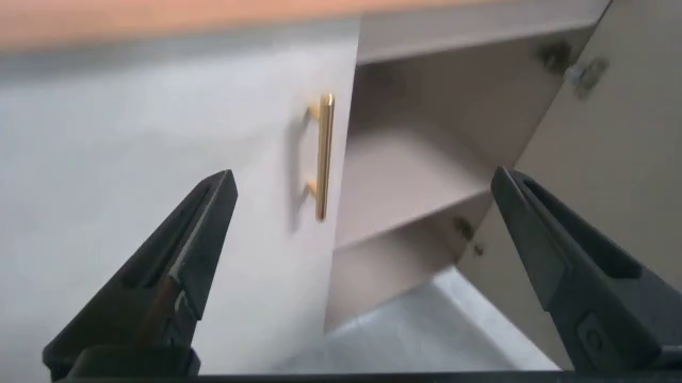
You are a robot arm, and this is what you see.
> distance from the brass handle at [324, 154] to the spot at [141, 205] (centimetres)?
approximately 17.3 cm
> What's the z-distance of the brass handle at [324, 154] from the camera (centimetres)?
approximately 34.9 cm
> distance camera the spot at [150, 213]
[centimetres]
approximately 31.7 cm
